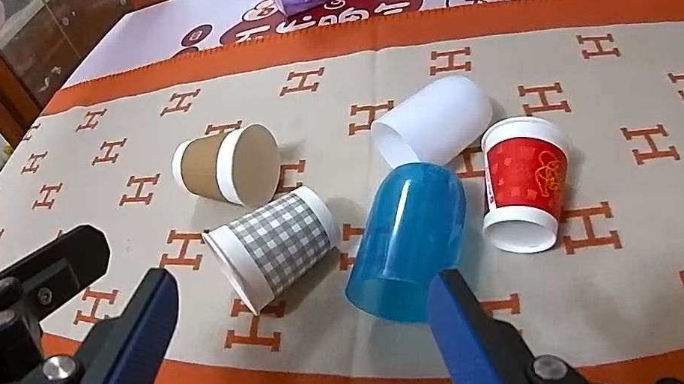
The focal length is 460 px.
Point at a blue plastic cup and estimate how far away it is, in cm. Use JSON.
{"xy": [407, 242], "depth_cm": 28.7}
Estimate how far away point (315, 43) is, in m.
0.591
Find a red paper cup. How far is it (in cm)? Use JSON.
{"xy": [524, 183], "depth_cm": 27.9}
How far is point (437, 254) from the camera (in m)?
0.283
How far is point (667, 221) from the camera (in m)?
0.268
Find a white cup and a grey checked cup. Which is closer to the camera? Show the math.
White cup: at (431, 120), depth ≈ 35.4 cm
Grey checked cup: at (274, 248), depth ≈ 31.3 cm
Compare the depths: 31.3 < 35.4
Answer: grey checked cup
